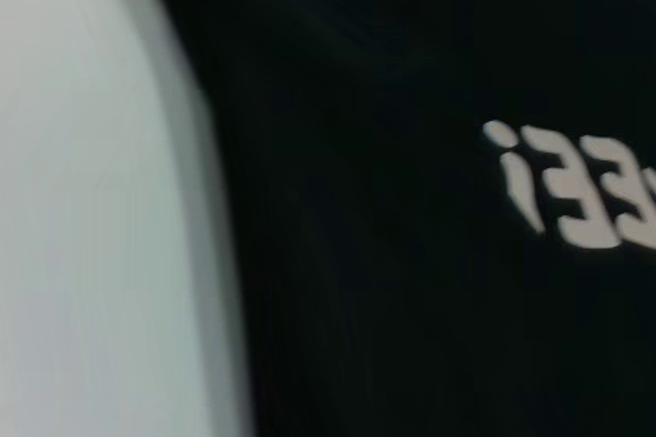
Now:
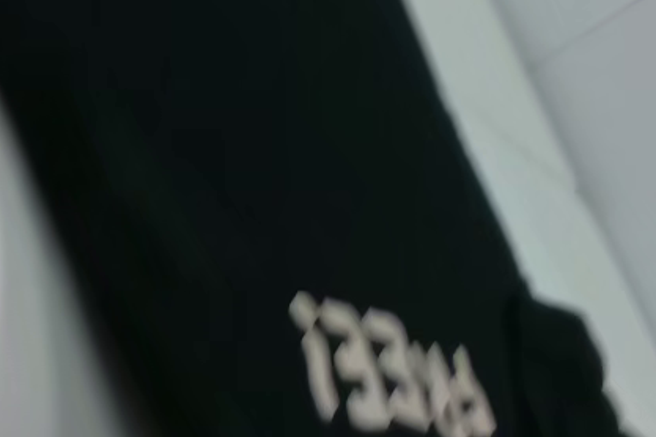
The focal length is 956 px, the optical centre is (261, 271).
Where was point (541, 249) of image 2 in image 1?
out of view
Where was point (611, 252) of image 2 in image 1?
out of view
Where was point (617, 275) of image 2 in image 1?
out of view
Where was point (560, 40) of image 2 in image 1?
out of view
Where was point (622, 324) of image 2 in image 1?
out of view
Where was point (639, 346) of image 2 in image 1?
out of view
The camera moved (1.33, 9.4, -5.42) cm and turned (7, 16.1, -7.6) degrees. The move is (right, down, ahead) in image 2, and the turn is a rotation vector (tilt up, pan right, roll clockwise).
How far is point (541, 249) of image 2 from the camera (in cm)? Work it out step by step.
Match in image 1: out of view, so can't triangulate
Estimated depth ≈ 78.7 cm
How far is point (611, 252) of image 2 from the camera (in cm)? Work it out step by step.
Match in image 1: out of view, so can't triangulate
Estimated depth ≈ 104.3 cm
